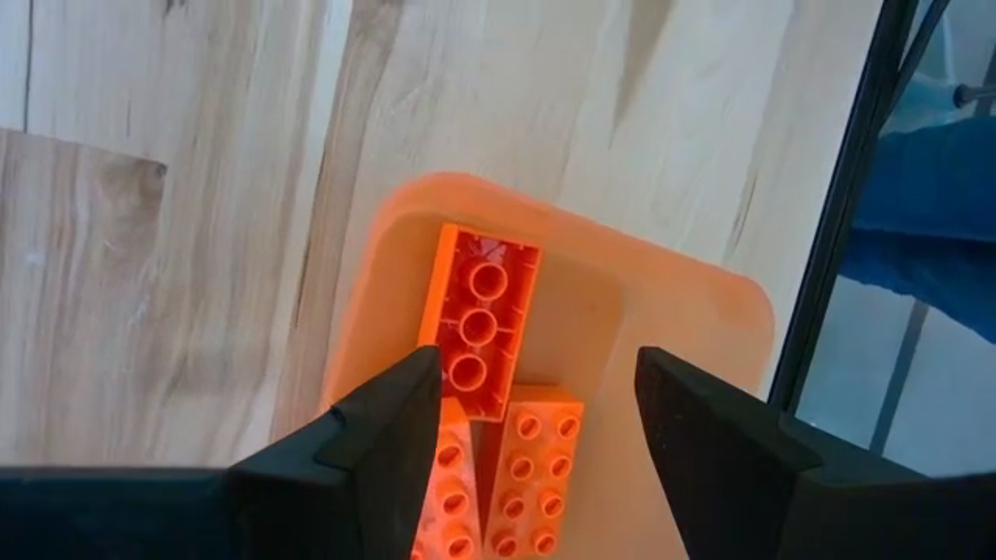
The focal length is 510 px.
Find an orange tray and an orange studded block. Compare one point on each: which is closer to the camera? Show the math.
Orange tray: pixel (627, 296), depth: about 22.2 cm
Orange studded block: pixel (486, 266), depth: about 16.9 cm
Depths: 16.9 < 22.2
Answer: orange studded block
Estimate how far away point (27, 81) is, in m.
0.144
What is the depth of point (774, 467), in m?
0.063
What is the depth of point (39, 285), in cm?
15.4
